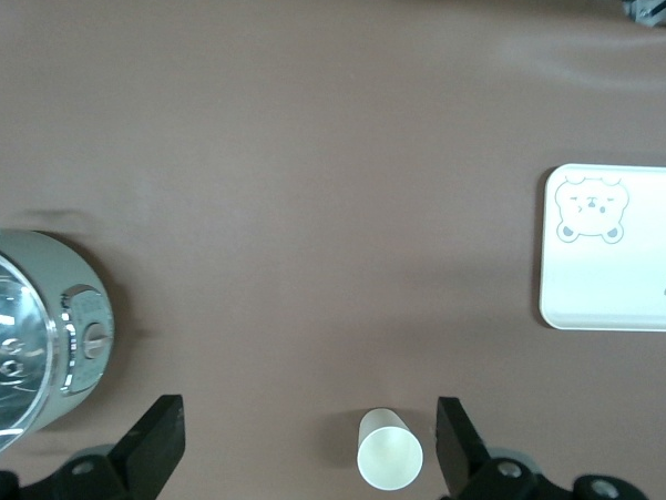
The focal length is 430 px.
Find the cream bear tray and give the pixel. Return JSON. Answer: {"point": [615, 248]}
